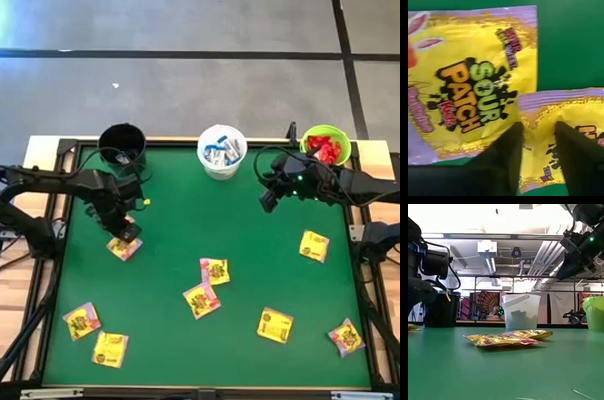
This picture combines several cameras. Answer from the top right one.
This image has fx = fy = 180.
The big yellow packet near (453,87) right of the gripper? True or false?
False.
